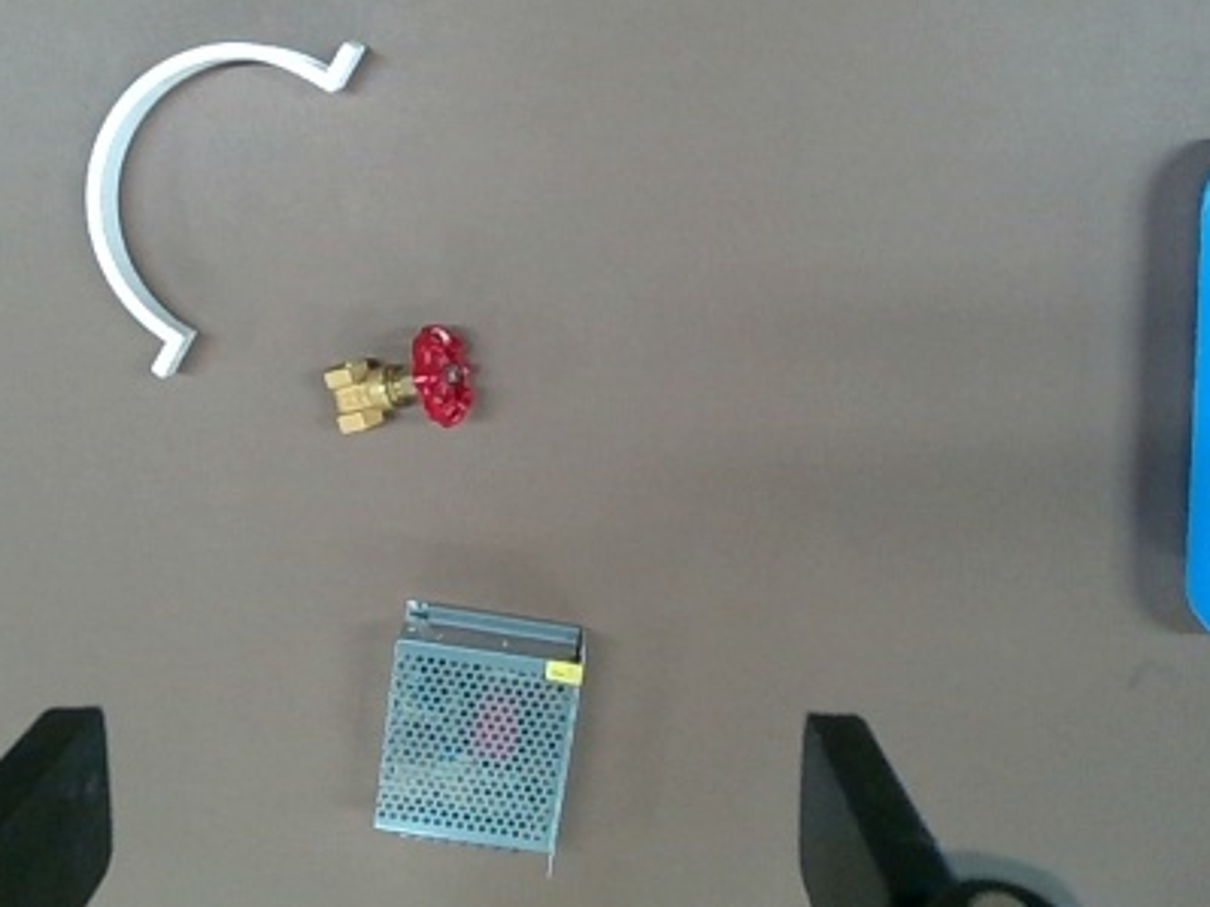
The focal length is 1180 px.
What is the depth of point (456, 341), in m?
0.61
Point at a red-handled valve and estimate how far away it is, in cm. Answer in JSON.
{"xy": [374, 389], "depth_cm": 60.7}
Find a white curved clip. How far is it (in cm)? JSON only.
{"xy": [116, 131], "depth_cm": 59.6}
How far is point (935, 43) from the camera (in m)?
0.60
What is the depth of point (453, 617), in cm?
64.3
